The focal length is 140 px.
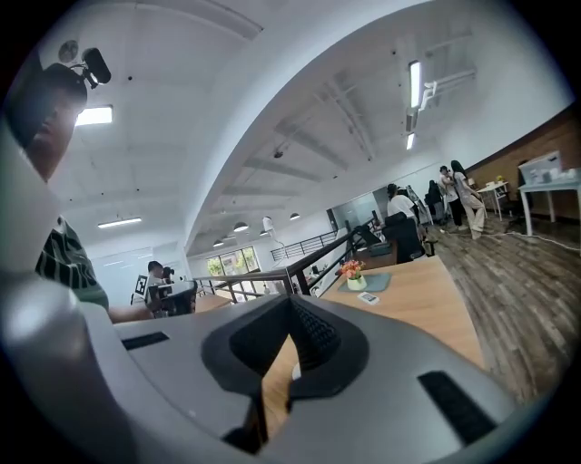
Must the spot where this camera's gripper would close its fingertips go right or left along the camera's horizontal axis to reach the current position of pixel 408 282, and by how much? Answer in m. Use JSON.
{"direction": "right", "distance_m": 0.673}

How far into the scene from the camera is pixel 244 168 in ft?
12.080

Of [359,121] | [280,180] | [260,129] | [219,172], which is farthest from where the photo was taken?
[280,180]

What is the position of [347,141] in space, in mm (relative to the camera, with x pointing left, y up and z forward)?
(-1746, 2791, 3738)

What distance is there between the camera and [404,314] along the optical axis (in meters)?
0.414

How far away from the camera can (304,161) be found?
4549 mm

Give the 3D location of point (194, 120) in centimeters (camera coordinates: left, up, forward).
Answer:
(174.2, 195.9, 173.3)

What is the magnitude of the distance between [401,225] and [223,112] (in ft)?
9.357

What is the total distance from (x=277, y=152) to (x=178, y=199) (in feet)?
12.335

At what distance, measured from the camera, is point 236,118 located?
105.2cm

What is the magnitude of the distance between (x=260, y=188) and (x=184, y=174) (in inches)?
112.41

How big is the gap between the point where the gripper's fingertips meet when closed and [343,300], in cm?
81.0

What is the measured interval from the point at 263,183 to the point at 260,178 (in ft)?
1.422

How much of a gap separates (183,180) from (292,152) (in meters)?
3.263

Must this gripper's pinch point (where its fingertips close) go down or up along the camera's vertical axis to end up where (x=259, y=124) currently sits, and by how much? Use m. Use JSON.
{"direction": "up", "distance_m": 0.882}

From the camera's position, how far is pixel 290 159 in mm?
4152

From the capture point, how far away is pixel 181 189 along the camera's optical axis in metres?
3.361

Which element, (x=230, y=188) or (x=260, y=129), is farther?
(x=230, y=188)

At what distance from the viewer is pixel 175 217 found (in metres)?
3.866

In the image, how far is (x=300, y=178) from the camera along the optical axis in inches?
220.64

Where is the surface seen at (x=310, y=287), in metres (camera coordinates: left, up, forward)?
(-0.161, -0.506, 1.122)

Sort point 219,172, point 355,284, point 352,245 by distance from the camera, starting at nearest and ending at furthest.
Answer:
1. point 355,284
2. point 219,172
3. point 352,245

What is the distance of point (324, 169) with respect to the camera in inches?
216.57

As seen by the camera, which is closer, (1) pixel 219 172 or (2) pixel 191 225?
(1) pixel 219 172

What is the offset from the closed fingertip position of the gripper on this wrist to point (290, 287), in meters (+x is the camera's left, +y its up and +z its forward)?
(0.003, -0.377, 0.850)

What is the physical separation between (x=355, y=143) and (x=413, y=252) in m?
4.012

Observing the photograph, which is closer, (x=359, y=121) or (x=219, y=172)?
(x=219, y=172)
